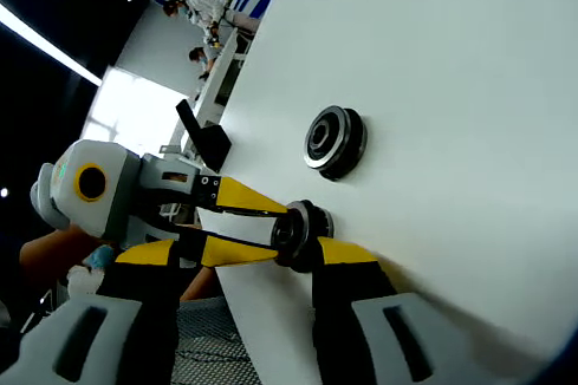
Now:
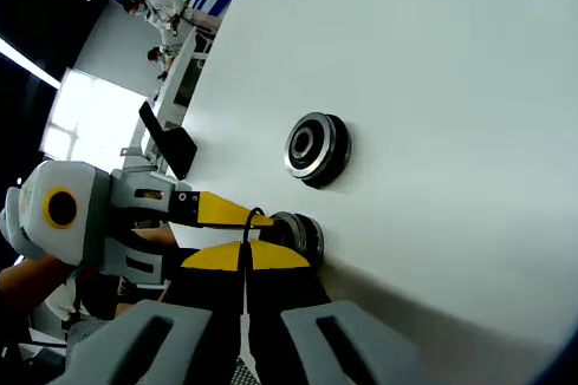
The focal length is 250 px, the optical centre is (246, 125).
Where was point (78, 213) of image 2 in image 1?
[107, 188]
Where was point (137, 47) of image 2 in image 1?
[179, 48]
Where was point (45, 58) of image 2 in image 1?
[86, 56]
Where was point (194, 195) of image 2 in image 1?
[215, 179]
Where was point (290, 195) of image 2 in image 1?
[308, 187]
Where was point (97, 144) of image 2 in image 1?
[136, 141]
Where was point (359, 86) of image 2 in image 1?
[378, 81]
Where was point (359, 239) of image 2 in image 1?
[367, 231]
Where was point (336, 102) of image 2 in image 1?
[356, 97]
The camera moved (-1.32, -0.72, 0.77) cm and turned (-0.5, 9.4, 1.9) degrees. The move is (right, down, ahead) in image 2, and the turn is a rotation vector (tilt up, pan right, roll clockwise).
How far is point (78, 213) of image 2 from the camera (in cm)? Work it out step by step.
Match in image 1: (107, 188)
Lens distortion: too large to triangulate
Depth ≈ 13.1 cm
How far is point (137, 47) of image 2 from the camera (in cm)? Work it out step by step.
Match in image 1: (179, 48)
Lens distortion: too large to triangulate
Depth ≈ 387.9 cm
